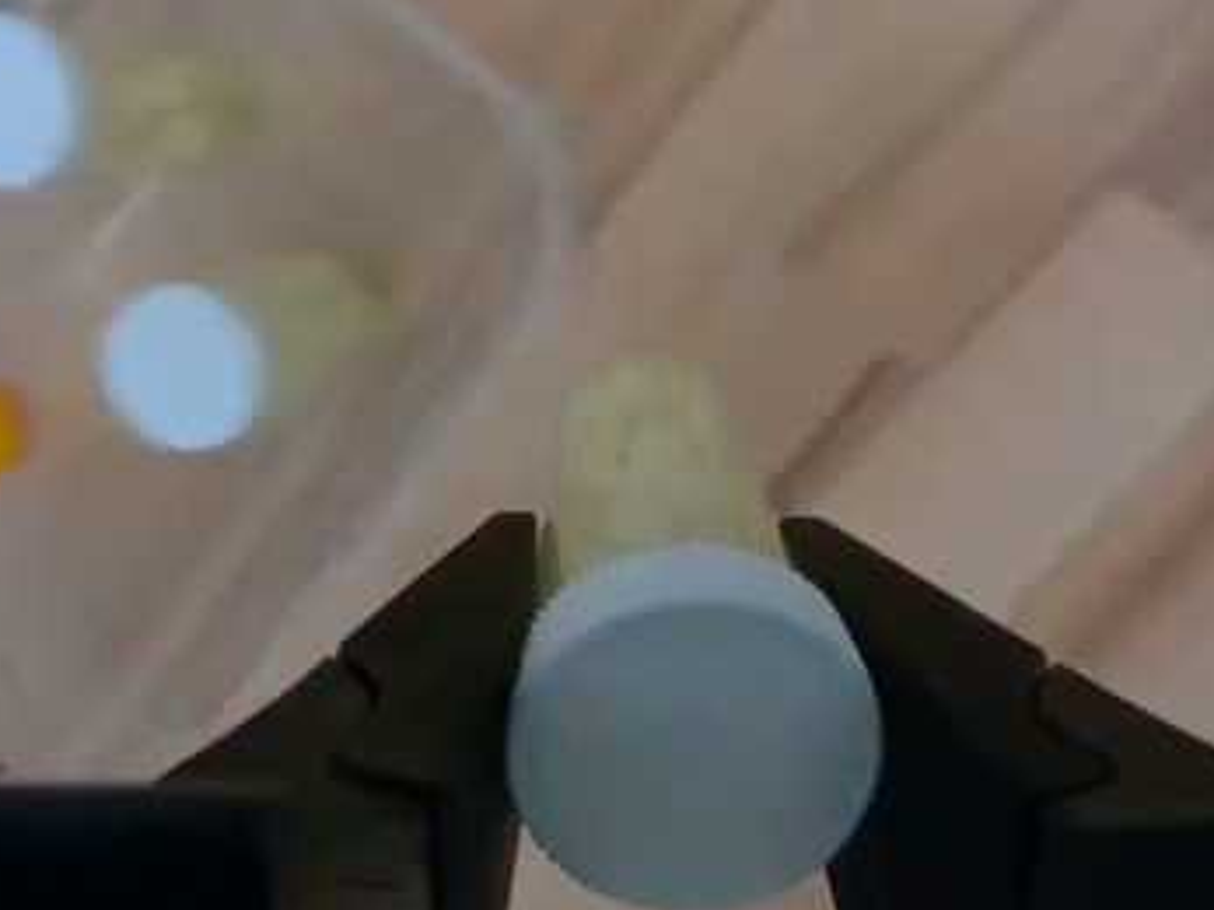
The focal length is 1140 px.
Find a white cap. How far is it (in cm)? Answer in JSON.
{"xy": [694, 736], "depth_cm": 7.8}
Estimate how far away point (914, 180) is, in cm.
21.5
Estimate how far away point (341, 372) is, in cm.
24.3
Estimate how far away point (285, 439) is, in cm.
24.9
